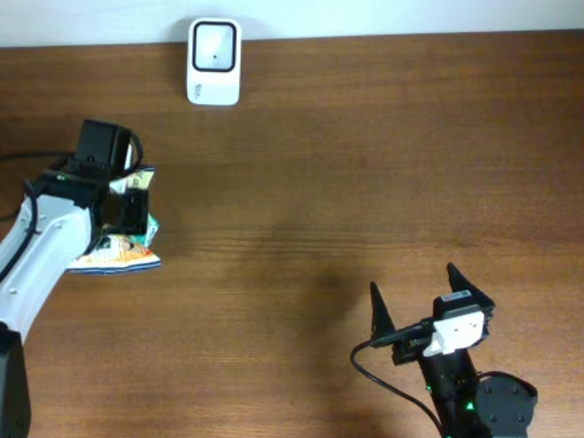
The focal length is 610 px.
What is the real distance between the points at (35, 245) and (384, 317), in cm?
41.2
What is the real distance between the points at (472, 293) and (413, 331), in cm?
8.9
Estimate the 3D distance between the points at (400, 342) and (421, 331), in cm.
2.7
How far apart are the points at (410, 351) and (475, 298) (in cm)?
10.1
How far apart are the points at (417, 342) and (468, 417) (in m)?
0.100
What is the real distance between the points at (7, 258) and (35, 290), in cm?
3.6
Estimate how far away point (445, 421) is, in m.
0.677
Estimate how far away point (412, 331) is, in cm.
70.2
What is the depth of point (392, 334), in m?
0.703
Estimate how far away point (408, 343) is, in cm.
69.6
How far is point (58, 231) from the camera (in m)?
0.558
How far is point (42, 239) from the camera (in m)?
0.545
